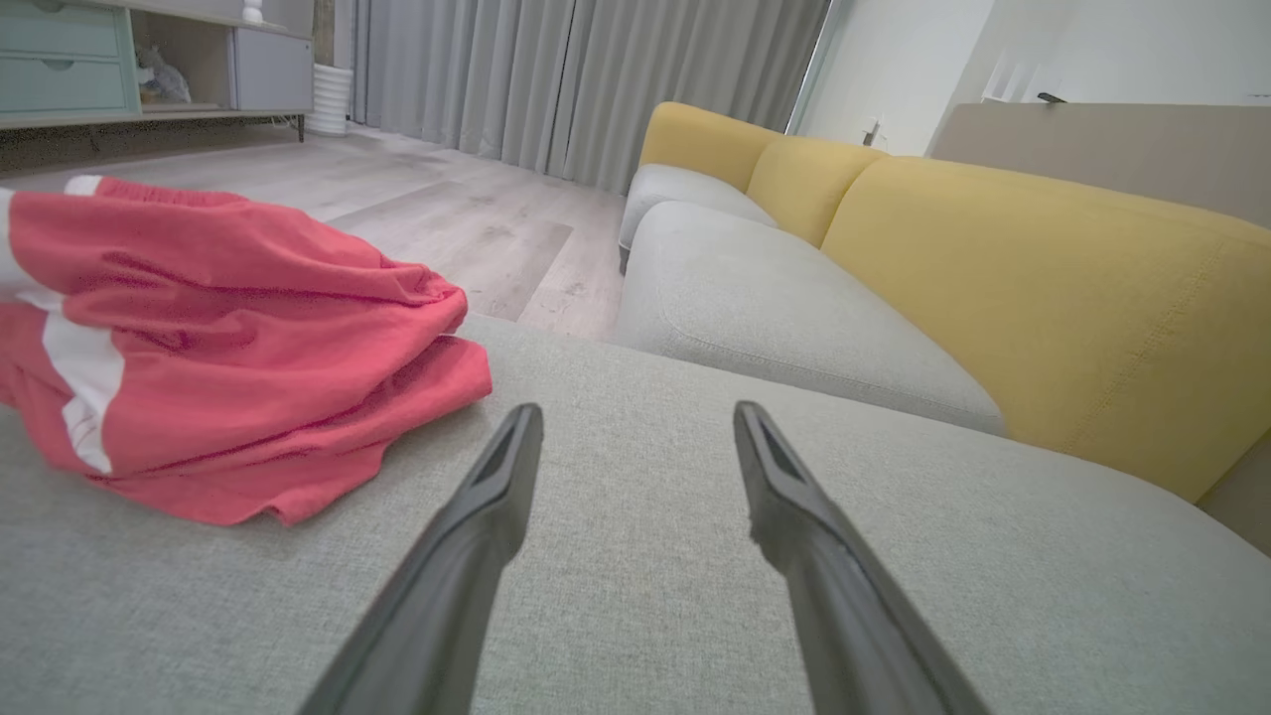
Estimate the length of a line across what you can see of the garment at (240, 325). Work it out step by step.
Actual size ~ 14.1 cm
Endpoints: (214, 522), (257, 202)
Apparent size = sqrt((257 - 214)**2 + (522 - 202)**2) = 323 px
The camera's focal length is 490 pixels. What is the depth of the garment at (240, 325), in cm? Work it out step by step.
Depth = focal length * actual size / apparent size = 490 * 14.1 / 323 = 21.4 cm
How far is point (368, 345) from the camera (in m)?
0.242
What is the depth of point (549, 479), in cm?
26.4
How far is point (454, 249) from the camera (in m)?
1.649
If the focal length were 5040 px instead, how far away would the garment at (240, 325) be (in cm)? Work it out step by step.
Depth = focal length * actual size / apparent size = 5040 * 14.1 / 323 = 220.0 cm
